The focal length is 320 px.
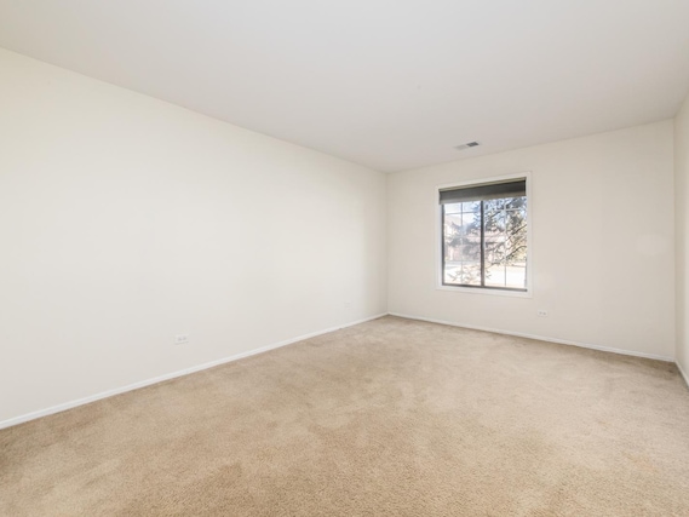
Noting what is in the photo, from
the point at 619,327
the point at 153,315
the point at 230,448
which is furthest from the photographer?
the point at 619,327

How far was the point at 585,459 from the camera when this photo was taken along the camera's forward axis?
1906 mm

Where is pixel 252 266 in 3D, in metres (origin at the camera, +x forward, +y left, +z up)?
(3.85, 1.10, -0.10)

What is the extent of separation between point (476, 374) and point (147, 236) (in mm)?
3408

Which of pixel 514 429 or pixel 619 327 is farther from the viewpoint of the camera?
pixel 619 327

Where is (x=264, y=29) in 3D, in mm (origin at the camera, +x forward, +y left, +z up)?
(2110, 521, 1492)

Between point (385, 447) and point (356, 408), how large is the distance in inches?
21.1

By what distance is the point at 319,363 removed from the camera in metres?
3.54

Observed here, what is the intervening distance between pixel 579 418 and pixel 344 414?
67.7 inches

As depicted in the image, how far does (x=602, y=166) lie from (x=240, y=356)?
4.83 m

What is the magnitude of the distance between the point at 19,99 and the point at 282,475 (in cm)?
314

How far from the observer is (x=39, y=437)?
7.09 feet

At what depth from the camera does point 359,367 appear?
135 inches

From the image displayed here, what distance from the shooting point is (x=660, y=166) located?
3.55m

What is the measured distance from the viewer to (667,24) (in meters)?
2.06

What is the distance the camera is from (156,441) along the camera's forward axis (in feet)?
6.93

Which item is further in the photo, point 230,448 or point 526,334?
point 526,334

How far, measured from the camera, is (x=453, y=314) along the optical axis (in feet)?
17.0

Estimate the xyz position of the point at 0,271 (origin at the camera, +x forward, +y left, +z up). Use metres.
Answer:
(2.27, 2.42, -0.09)

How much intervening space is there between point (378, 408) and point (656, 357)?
3.36 m

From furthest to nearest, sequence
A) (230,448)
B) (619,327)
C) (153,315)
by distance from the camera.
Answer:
(619,327), (153,315), (230,448)

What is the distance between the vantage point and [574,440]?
6.89 feet

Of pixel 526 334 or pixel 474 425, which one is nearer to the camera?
pixel 474 425
